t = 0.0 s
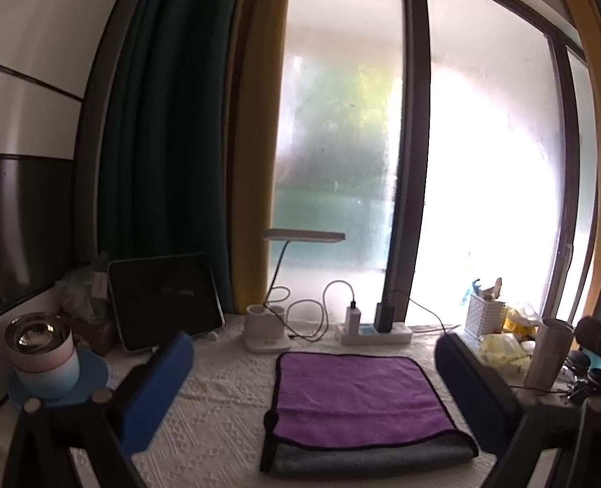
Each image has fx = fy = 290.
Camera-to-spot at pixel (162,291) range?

54.8 cm.

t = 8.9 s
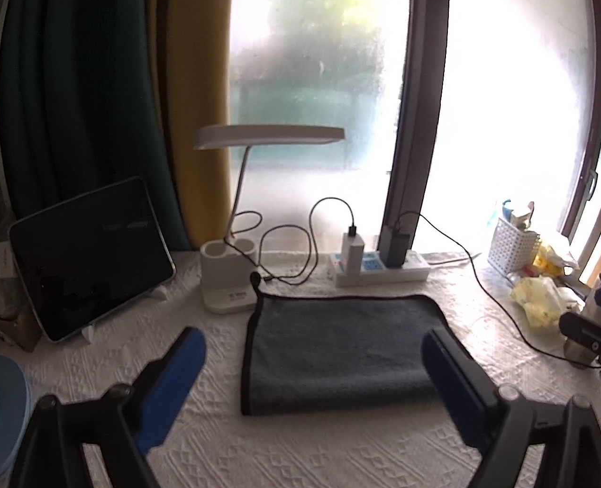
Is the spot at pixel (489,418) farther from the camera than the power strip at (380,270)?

No.

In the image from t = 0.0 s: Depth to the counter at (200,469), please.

25.7 cm.

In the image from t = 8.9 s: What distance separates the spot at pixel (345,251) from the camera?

48.0 cm.

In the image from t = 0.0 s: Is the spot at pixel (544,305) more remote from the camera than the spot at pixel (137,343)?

Yes.

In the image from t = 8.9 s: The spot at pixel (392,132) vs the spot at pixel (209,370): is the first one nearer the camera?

No.

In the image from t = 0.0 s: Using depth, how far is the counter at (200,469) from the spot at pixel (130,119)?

71.9 cm.

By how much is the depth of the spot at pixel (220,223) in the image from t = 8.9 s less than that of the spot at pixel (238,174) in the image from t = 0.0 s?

12.7 cm.

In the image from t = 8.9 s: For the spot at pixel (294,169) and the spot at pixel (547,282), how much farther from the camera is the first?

23.7 cm.

